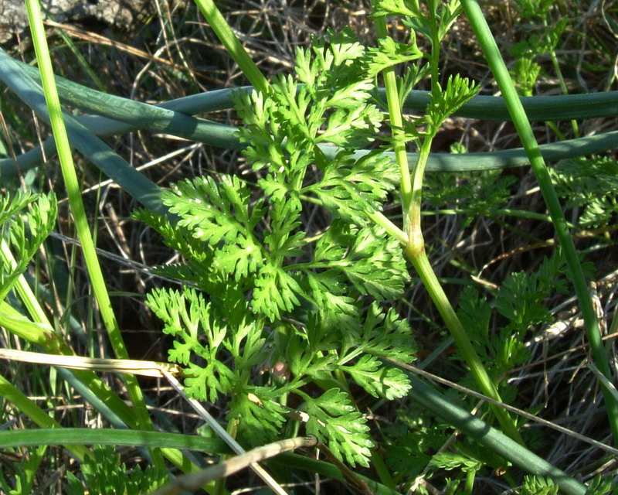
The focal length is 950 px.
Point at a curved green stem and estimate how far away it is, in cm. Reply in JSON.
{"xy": [395, 124], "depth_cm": 37.2}
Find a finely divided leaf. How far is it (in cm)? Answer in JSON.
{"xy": [339, 426], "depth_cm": 35.0}
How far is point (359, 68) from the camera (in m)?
0.358
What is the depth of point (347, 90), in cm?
35.9
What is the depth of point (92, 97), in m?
0.444
